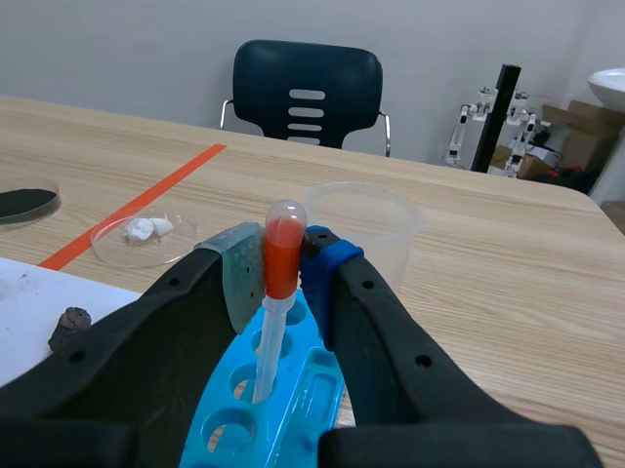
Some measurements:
camera depth of point (578, 124)	1932 mm
range delta point (455, 95) minus point (517, 235)	1203 mm
straight-line distance point (330, 263) to point (521, 322)	279 mm
point (321, 409) observed depth	213 mm
point (521, 322) depth beyond point (330, 263)	216 mm
range to point (101, 259)	323 mm
